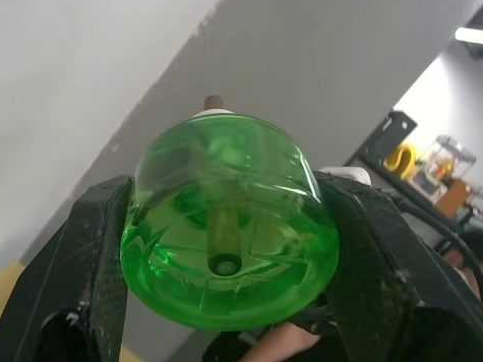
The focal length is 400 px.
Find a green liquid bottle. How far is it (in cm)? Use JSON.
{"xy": [230, 246], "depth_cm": 8.3}
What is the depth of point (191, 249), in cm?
8.6
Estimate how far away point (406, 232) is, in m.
0.067
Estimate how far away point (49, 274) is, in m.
0.064
